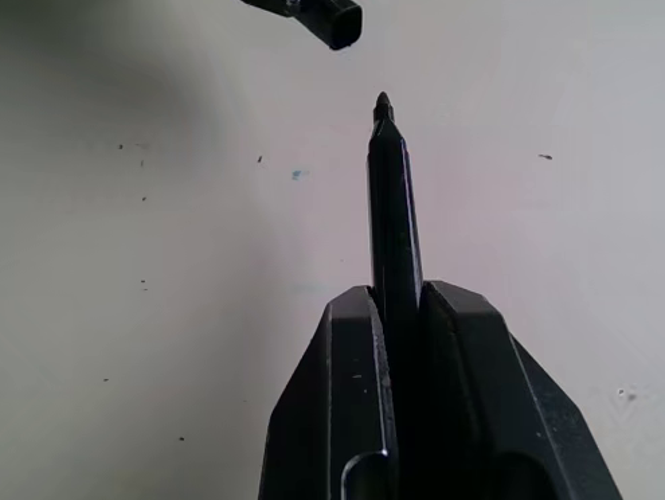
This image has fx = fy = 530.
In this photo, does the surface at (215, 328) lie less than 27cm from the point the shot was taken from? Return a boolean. true
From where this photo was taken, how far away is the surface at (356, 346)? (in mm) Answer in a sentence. From the viewpoint of this photo, the surface at (356, 346) is 71mm away.
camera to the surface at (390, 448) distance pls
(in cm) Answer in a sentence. The estimated depth of the surface at (390, 448) from the camera is 5.8cm.
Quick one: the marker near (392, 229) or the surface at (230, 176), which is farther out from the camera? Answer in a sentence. Seen from the camera, of the surface at (230, 176) and the marker near (392, 229) the further one is the surface at (230, 176).
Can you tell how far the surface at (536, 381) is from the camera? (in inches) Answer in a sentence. From the viewpoint of this photo, the surface at (536, 381) is 2.6in away.
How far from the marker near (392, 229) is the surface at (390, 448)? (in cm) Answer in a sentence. In the real scene, the surface at (390, 448) and the marker near (392, 229) are separated by 4.4cm, point to point.
